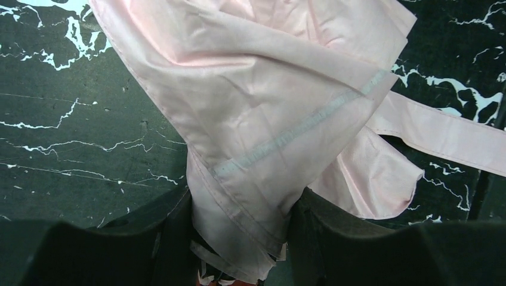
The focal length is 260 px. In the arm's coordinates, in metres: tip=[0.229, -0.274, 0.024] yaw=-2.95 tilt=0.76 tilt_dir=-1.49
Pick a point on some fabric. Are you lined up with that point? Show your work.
Fabric: at (262, 74)
Spot straight below the gripper: (244, 176)
Error right in the picture ≈ 0.000 m
Error up in the picture ≈ 0.049 m
Picture right, in the arm's axes = (cos(yaw), sin(yaw)) = (cos(-2.95), sin(-2.95)) = (-0.982, -0.190)
Picture up, in the arm's axes = (-sin(yaw), cos(yaw)) = (0.190, -0.982)
Move = error right × picture right + error up × picture up = 0.000 × (-0.982, -0.190) + 0.049 × (0.190, -0.982) = (0.009, -0.048) m
Goal = tip + move = (0.229, -0.274) + (0.009, -0.048) = (0.238, -0.322) m
Distance to move = √(0.009² + (-0.048)²) = 0.049 m
Lined up (within 0.02 m)? 0.049 ≥ 0.02, so no
